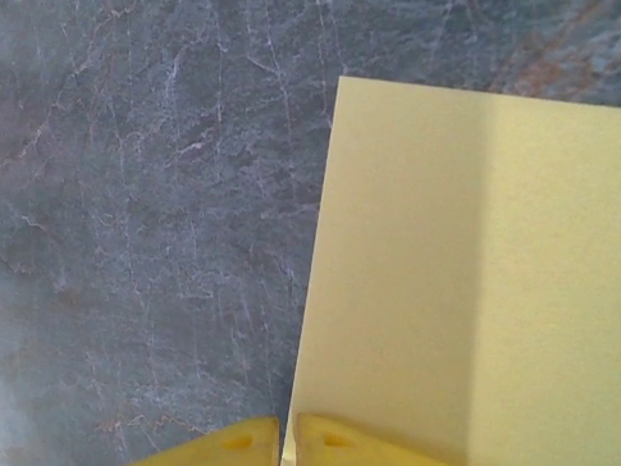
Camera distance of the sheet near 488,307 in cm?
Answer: 7.0
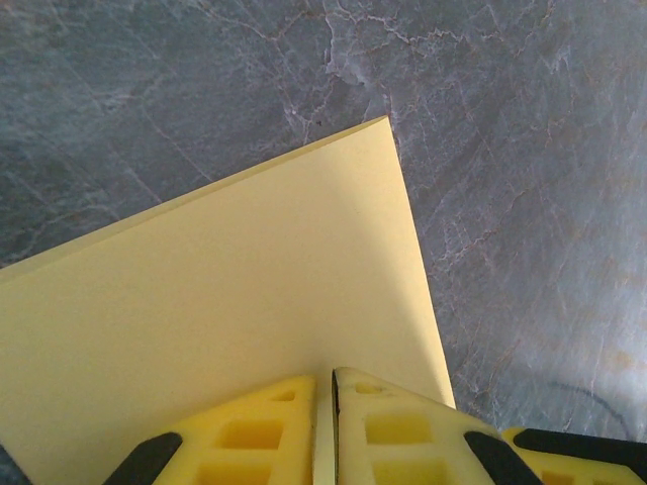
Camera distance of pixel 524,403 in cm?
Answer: 18.0
